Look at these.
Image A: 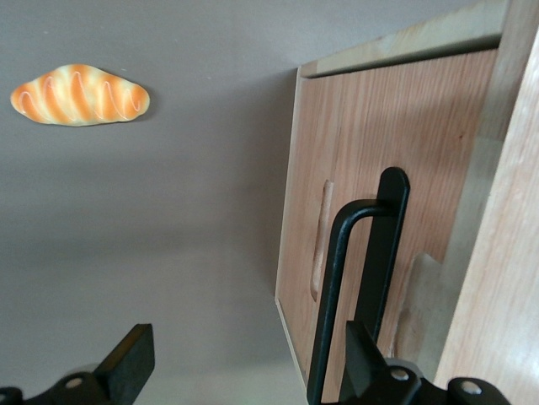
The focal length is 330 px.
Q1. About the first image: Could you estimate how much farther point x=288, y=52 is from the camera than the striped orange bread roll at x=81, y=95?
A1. 2.3 in

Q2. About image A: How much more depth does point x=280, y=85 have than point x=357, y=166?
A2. 6.7 in

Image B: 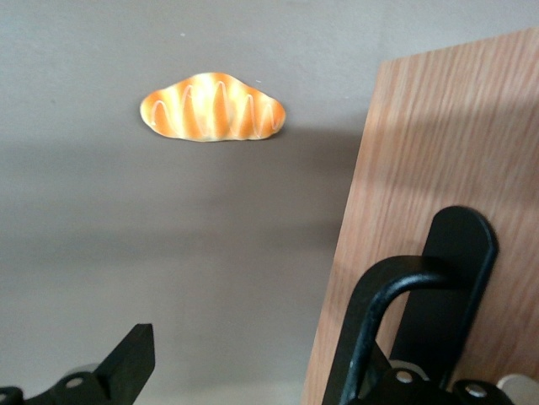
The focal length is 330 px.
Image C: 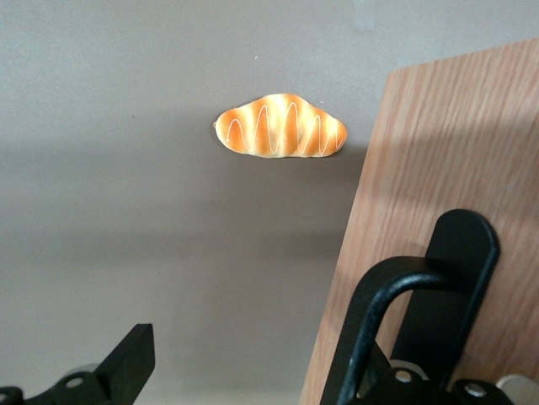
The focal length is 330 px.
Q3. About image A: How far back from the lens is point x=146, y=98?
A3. 14.7 in

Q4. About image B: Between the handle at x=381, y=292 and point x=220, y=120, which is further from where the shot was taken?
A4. point x=220, y=120

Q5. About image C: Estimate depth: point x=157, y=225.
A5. 14.0 in

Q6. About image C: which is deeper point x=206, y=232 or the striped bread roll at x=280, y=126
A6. point x=206, y=232

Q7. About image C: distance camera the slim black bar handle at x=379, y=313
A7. 4.5 in

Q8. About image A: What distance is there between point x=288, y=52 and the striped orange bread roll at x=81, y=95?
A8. 9.5 in

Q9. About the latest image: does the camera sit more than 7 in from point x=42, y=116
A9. yep

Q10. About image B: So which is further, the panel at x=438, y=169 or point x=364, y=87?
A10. point x=364, y=87

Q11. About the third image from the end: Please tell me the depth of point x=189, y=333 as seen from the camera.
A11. 19.8 in

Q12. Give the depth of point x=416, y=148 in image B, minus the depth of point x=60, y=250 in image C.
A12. -7.6 in

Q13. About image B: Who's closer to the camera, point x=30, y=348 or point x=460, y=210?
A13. point x=460, y=210

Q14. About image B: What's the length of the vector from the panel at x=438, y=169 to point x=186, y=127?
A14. 8.9 in

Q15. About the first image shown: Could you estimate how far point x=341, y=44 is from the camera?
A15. 16.1 in

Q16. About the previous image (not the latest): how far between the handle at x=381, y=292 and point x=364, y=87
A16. 11.5 in

